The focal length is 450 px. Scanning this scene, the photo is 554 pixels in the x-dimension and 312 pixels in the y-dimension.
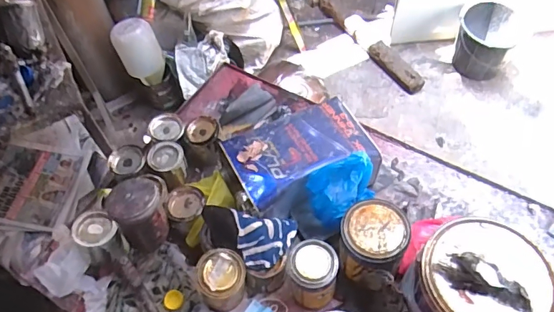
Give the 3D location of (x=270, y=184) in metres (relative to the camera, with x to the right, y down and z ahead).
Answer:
(-0.011, 0.048, 0.757)

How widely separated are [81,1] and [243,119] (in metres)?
1.031

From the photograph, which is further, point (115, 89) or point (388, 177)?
point (115, 89)

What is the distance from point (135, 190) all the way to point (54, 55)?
608mm

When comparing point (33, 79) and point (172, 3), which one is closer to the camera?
point (33, 79)

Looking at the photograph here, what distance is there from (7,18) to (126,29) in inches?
26.51

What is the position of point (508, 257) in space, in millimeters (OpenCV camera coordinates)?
(293, 128, 568)

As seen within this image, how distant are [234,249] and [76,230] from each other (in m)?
0.280

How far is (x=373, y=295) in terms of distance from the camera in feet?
2.396

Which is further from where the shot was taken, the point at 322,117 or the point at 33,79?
the point at 33,79

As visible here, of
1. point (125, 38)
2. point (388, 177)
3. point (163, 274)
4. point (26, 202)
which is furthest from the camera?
point (125, 38)

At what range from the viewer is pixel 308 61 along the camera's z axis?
2.129 metres

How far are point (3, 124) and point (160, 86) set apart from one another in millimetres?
933

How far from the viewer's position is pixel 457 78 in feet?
6.492

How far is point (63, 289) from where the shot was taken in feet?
2.523

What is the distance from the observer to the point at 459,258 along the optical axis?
56.9 centimetres

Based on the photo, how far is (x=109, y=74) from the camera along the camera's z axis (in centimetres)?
189.7

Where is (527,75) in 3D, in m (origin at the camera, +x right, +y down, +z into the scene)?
(1.073, -0.344, 1.916)

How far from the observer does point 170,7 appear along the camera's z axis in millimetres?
1783

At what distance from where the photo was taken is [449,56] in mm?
2059

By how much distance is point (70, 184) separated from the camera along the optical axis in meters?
1.416

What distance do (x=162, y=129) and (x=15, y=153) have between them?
857 millimetres

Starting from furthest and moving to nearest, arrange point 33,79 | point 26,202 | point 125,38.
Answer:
point 125,38, point 26,202, point 33,79
